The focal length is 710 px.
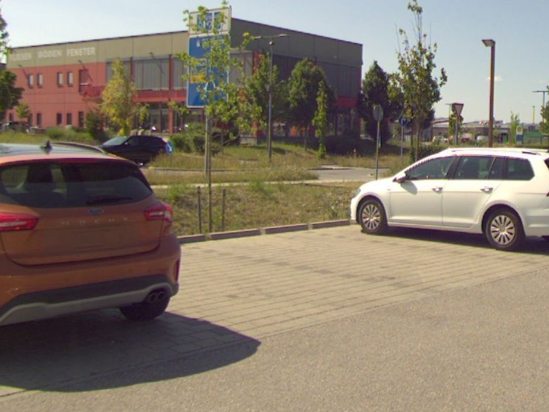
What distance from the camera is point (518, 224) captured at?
10.0 metres

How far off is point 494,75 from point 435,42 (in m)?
8.65

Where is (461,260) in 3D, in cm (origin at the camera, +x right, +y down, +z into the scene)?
(248, 71, 926)

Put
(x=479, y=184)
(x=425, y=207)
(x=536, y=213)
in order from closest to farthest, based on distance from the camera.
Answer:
1. (x=536, y=213)
2. (x=479, y=184)
3. (x=425, y=207)

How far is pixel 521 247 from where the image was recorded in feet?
34.1

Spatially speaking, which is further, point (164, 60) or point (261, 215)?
point (164, 60)

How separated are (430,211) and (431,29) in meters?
12.7

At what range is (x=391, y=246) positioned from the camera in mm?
10698

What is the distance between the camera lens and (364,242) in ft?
36.4

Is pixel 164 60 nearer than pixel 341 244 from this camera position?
No

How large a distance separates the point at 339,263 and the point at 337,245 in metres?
1.53

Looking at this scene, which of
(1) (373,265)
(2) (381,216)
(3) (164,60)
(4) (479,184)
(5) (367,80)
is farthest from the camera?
(3) (164,60)

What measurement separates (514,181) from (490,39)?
2079cm

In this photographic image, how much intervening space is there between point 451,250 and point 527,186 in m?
1.42

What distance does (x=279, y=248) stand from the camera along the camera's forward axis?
10474 millimetres

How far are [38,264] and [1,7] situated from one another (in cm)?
1004

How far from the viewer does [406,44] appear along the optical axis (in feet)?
74.4

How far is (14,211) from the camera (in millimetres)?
5195

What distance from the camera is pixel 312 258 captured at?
9475 mm

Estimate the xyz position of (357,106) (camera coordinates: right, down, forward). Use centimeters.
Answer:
(870, -982, 7272)

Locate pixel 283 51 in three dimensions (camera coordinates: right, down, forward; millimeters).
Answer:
(1088, -14920, 71189)

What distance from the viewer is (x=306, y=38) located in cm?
7372

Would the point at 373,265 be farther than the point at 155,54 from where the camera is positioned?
No
